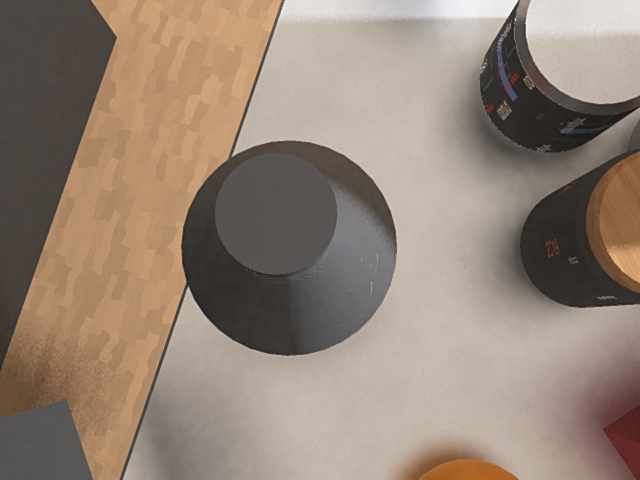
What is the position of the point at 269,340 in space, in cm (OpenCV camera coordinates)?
(-1.7, 3.4, 36.4)

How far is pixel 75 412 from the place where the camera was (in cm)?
132.0

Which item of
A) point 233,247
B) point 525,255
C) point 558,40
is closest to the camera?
point 233,247

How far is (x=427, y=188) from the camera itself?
0.567 m

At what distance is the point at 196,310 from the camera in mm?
562

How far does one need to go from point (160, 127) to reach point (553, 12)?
3.073 ft

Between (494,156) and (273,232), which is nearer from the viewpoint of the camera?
(273,232)

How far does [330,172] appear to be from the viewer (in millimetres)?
354

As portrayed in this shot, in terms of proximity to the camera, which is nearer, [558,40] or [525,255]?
[558,40]

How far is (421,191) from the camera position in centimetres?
56.7

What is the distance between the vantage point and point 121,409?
51.98 inches

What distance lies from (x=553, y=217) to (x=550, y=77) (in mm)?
64

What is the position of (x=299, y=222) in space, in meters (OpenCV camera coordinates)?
(-0.005, -0.004, 0.263)

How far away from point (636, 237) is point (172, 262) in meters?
0.968

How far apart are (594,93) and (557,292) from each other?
11.0cm

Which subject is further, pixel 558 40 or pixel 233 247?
pixel 558 40

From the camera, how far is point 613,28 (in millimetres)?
461

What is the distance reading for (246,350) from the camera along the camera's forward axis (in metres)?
0.560

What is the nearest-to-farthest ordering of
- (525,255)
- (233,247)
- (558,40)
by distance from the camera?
1. (233,247)
2. (558,40)
3. (525,255)

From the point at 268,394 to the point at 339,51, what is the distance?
0.185 metres

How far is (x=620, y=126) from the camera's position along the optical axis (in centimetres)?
56.9

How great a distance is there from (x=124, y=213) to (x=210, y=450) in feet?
2.683

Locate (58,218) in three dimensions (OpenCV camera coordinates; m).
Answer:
(-0.326, -0.027, 1.339)
